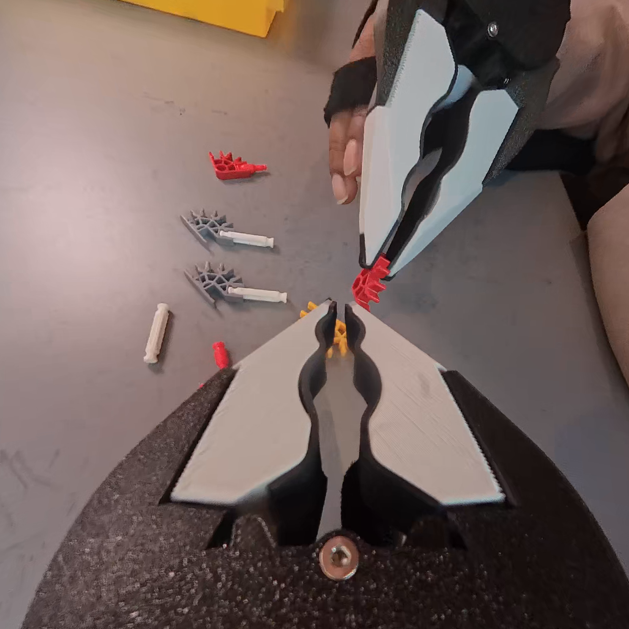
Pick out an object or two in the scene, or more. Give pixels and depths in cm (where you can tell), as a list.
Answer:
- loose white rod (156, 333): 18.3 cm
- yellow connector (337, 337)
- grey table (72, 111): 27.9 cm
- red rod (220, 353): 18.1 cm
- red connector (368, 287): 16.1 cm

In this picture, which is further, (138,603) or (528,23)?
(528,23)

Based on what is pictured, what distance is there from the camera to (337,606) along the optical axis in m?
0.043

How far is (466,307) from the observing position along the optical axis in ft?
0.725

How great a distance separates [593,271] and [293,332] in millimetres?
259

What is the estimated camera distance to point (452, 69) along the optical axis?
0.500 ft

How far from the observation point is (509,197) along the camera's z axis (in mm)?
292

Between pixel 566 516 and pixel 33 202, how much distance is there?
292 millimetres

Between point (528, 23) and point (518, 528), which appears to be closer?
point (518, 528)

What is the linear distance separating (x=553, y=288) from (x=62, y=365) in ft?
1.012

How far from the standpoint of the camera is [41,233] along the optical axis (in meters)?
0.217

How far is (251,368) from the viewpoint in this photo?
0.098 m

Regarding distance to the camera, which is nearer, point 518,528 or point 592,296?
point 518,528

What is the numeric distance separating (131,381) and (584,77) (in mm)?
401

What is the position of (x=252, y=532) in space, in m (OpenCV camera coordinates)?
(-0.010, 0.038, 0.056)

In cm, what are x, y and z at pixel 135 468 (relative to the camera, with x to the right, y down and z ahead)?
(-3.6, 3.2, 7.1)

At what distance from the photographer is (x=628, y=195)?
0.789ft

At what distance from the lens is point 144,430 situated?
162mm
